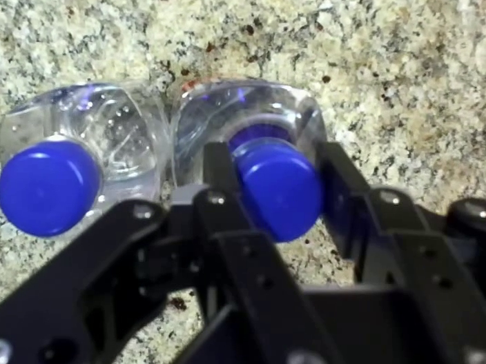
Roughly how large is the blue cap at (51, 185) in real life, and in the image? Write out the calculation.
Actual size ≈ 3.2 cm
Endpoints: (5, 216), (93, 158)
Size in the image = √((93 − 5)² + (216 − 158)²) = 105 px
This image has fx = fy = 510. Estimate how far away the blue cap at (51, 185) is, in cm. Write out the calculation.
Depth = focal length × actual size ÷ size in the image = 510 × 3.2 ÷ 105 = 15.5 cm
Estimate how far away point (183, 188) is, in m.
0.145
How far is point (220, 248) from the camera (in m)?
0.098
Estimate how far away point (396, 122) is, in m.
0.335
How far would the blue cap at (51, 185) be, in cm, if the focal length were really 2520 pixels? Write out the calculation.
Depth = focal length × actual size ÷ size in the image = 2520 × 3.2 ÷ 105 = 76.8 cm
